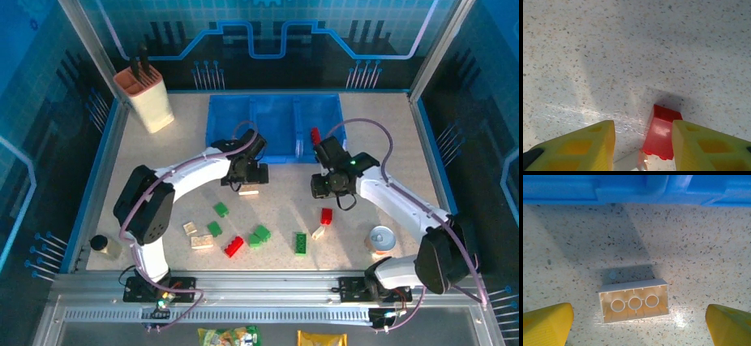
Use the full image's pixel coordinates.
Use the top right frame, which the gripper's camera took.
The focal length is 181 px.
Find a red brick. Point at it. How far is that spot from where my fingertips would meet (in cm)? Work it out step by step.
Where the fingertips would meet: pixel (642, 129), depth ~ 9.3 cm
Red brick: pixel (662, 132), depth ~ 17.0 cm
Ahead = object depth - fingertip depth = 17.0 - 9.3 = 7.7 cm
Right of the fingertips ~ 2.0 cm
Down from the fingertips ~ 3.2 cm
Straight-line distance = sqrt(ahead**2 + right**2 + down**2) = sqrt(7.7**2 + 2.0**2 + 3.2**2) = 8.6 cm
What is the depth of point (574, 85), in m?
0.204
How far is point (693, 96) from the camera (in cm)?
19.7
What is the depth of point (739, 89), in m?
0.192
